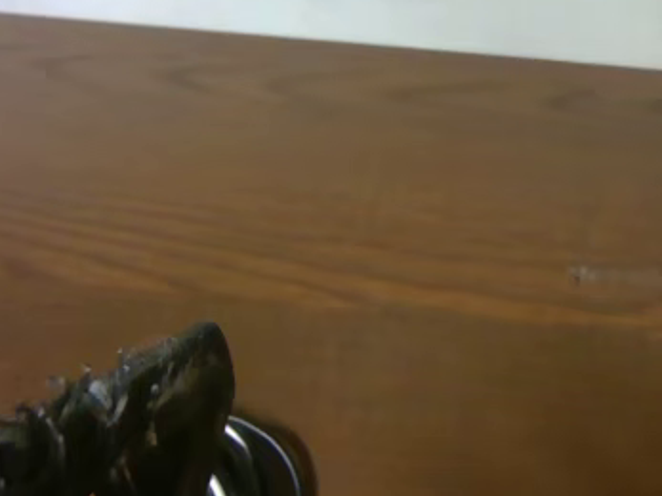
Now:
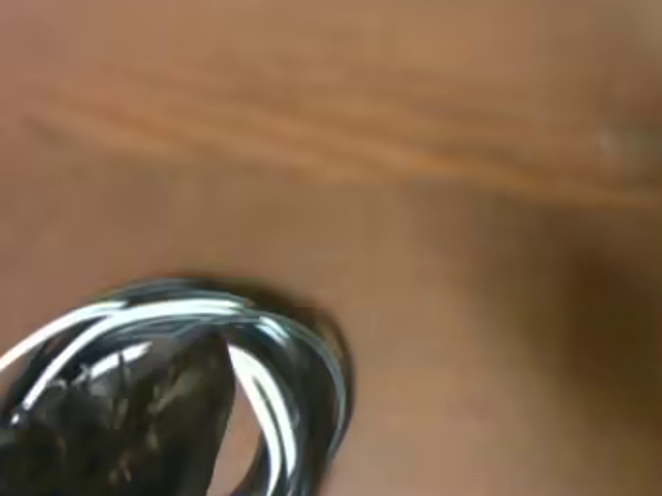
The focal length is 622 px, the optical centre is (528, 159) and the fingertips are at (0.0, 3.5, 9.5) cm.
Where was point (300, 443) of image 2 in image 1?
out of view
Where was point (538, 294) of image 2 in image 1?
[519, 405]
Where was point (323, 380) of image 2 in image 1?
[282, 491]
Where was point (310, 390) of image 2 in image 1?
out of view
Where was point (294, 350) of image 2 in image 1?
[254, 458]
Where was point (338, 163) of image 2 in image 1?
[319, 295]
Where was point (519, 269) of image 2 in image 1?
[498, 382]
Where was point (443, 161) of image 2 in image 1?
[424, 292]
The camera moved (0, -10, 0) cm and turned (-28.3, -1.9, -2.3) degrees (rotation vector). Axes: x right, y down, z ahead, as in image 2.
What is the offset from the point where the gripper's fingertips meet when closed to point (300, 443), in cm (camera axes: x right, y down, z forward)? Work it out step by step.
Same point in image 1: out of view, so can't triangulate
Depth ≈ 25.5 cm
Right of the camera ≈ -9.5 cm
Down from the camera ≈ 11.8 cm
Offset = (right, down, depth) − fingertips = (-9.5, 11.8, 25.5) − (0.0, 3.5, 9.5) = (-9.5, 8.3, 16.0) cm
Would closing now pinch that exact spot? no
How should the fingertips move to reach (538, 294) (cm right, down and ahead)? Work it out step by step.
Same point in image 1: (519, 405)
Lens distortion: small
Without the rotation = (519, 405) rotated by (28.3, 1.9, 2.3) degrees = (537, 86)
Disparity in y = 86 − 294 = -208 px
Pixels from centre = 86 − 159 = -73 px
Depth = (focal length × move down − pixels from centre × move ahead) ÷ disparity = (622 × (-10) − (-73) × 0) ÷ (-208) = (-6220 − 0) ÷ (-208) = -6220 ÷ (-208) = 29.9 cm
Right of the camera = (x − centre x) × depth ÷ focal length = (538 − 528) × 29.9 ÷ 622 = 0.5 cm
Down from the camera = (y − centre y) × depth ÷ focal length = (294 − 159) × 29.9 ÷ 622 = 6.5 cm
Offset = (right, down, depth) − fingertips = (0.5, 6.5, 29.9) − (0.0, 3.5, 9.5) = (0.5, 3.0, 20.4) cm
Would closing now pinch that exact spot? no
